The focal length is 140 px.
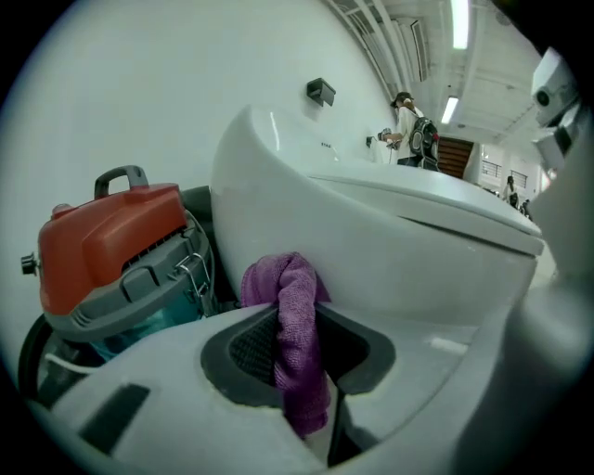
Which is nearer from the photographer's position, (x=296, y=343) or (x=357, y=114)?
(x=296, y=343)

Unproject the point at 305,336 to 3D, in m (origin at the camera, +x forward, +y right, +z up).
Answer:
(0.084, 0.006, -0.070)

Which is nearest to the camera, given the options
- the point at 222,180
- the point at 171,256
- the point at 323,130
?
the point at 171,256

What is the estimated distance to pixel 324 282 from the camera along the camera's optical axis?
0.13m

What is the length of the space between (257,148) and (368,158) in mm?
1936

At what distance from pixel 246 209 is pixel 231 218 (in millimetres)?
46

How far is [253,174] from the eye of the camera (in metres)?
0.15

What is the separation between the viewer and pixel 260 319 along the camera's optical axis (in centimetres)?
7.9

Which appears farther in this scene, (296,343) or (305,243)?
(305,243)

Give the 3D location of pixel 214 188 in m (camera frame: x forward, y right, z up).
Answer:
(0.232, -0.152, 0.086)

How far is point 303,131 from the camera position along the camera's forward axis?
327 mm

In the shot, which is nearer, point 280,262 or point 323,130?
point 280,262

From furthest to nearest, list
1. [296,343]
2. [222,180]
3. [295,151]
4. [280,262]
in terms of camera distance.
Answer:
1. [295,151]
2. [222,180]
3. [280,262]
4. [296,343]

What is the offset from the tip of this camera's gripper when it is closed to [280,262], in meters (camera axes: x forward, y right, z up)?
(0.002, -0.021, 0.031)

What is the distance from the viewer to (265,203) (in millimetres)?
147

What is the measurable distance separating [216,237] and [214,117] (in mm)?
492

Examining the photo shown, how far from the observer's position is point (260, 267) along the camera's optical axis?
0.12 metres

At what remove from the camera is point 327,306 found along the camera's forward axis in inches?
3.73

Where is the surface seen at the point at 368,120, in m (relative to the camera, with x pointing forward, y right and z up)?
(1.339, 0.892, 1.431)

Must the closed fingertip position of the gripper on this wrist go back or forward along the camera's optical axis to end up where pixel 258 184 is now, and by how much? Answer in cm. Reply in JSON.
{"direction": "forward", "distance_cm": 3.9}

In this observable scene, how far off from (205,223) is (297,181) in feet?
1.19

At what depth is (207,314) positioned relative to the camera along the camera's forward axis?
18.1 cm

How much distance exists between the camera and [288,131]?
27.7 centimetres

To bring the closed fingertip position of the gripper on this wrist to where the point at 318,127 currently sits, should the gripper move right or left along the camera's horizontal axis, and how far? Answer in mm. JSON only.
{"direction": "right", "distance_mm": 137}

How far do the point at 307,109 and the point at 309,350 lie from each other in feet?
3.43

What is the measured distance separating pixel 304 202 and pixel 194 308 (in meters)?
0.20

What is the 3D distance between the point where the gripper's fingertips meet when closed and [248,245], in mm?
109
